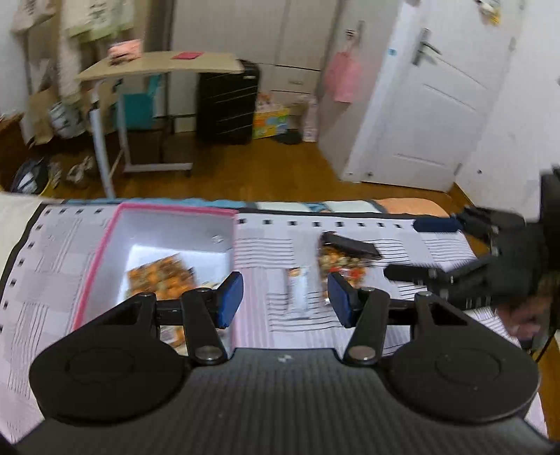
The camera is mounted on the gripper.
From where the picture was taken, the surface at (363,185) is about 160 cm away.
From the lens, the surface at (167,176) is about 128 cm away.
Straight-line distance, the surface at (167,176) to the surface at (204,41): 85 cm.
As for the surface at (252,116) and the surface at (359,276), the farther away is the surface at (252,116).
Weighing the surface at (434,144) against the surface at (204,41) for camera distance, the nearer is the surface at (204,41).
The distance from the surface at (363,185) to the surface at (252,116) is 82 cm.
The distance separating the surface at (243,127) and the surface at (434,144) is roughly 124 cm.
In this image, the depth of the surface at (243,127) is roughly 157 cm.
